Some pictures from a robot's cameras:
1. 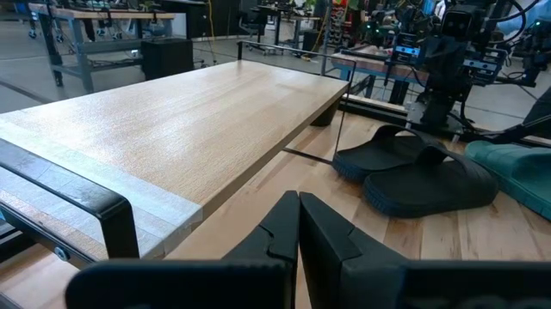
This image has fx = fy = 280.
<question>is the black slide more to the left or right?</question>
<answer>Right.</answer>
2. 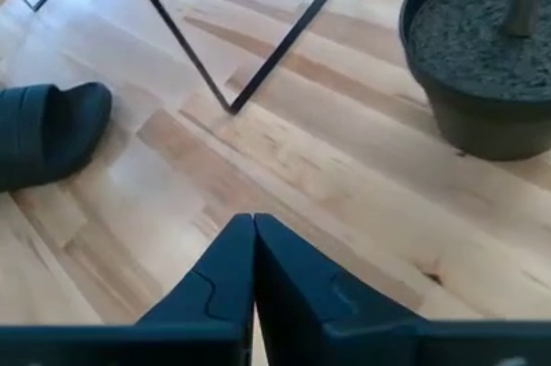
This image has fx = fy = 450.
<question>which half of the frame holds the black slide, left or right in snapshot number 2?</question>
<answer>Left.</answer>
